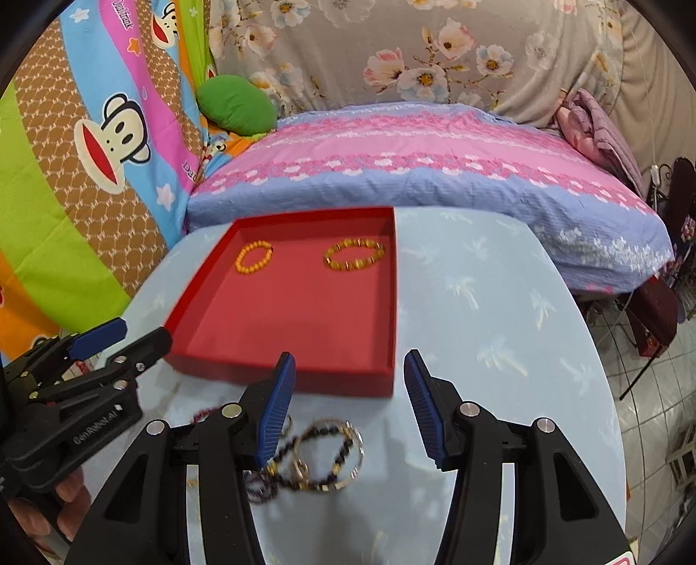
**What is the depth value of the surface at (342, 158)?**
around 54.5 centimetres

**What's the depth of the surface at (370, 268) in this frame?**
around 33.1 centimetres

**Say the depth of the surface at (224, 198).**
around 50.1 centimetres

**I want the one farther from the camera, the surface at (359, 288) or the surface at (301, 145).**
the surface at (301, 145)

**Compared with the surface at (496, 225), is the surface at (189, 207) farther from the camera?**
yes

